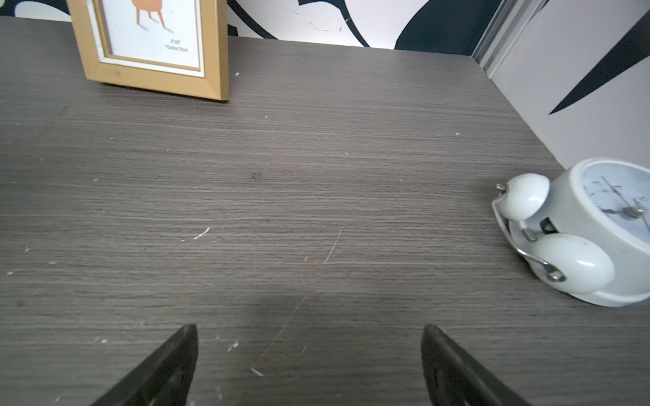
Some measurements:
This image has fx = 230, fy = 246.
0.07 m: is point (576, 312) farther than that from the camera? yes
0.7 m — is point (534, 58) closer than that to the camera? yes
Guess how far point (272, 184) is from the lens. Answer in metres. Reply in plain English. The depth is 0.186 m.
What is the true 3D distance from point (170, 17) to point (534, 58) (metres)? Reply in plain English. That's roughly 0.471 m.
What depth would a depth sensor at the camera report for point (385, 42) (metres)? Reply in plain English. Point (385, 42) sits about 0.373 m away.
